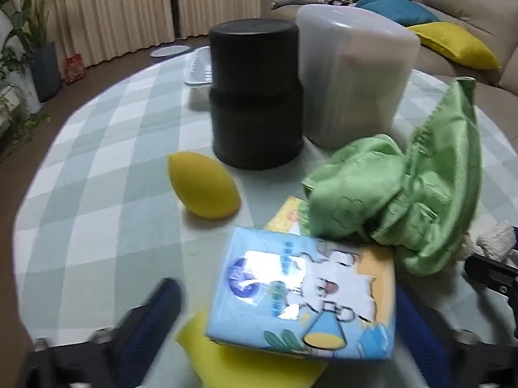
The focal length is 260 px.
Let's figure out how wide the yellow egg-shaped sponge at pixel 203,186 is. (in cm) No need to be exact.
4cm

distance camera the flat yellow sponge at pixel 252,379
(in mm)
95mm

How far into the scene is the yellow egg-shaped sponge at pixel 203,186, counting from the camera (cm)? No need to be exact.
16cm

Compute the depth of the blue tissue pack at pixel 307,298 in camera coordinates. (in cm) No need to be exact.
9cm

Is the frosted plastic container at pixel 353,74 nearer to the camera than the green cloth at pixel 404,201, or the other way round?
the green cloth

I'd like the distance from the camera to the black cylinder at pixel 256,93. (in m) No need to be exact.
0.17m

